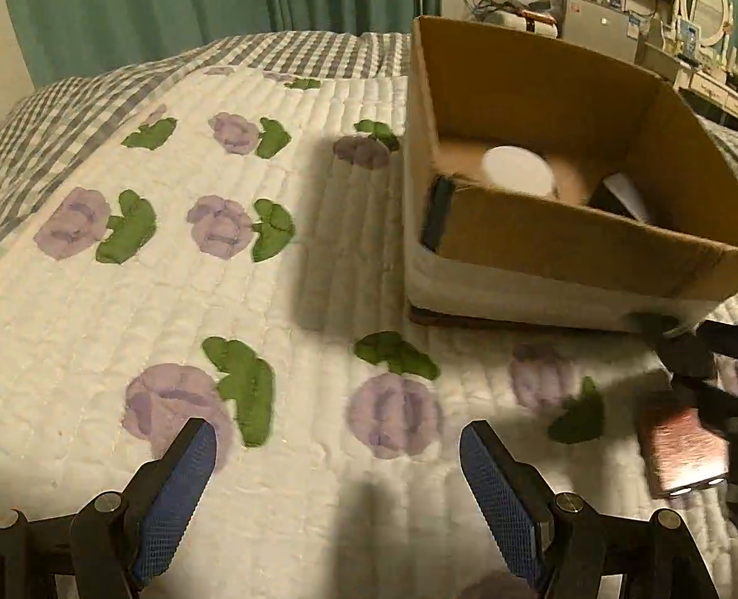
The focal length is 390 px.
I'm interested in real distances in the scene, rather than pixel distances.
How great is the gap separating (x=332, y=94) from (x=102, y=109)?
213mm

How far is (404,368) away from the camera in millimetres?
190

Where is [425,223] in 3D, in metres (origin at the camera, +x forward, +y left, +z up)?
(0.148, -0.022, 0.030)

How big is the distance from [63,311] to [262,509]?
0.109 metres

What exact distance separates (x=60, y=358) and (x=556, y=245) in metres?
0.195

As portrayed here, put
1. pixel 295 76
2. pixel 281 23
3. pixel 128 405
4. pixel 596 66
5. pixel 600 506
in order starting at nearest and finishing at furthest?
1. pixel 128 405
2. pixel 600 506
3. pixel 596 66
4. pixel 295 76
5. pixel 281 23

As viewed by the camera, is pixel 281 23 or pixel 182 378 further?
pixel 281 23

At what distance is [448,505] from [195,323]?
133mm

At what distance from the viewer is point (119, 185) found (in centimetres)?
16.9

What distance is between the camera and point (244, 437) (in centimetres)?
12.9

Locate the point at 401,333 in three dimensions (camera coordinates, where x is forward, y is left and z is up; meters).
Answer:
(0.205, -0.018, -0.018)

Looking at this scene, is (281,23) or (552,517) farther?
(281,23)

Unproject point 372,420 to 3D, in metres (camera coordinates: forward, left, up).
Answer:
(0.166, -0.002, -0.054)

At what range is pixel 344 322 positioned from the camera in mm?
199

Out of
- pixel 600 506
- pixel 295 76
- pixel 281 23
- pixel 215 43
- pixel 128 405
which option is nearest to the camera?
pixel 128 405

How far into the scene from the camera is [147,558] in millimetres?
54

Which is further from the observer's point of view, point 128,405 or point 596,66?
point 596,66

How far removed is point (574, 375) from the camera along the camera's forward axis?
0.193 m

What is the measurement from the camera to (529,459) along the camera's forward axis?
0.533 ft

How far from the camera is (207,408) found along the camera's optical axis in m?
0.126

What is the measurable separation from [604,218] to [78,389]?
20.1 cm

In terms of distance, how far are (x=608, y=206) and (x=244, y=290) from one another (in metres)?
0.248

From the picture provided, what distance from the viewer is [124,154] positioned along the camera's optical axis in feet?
0.603
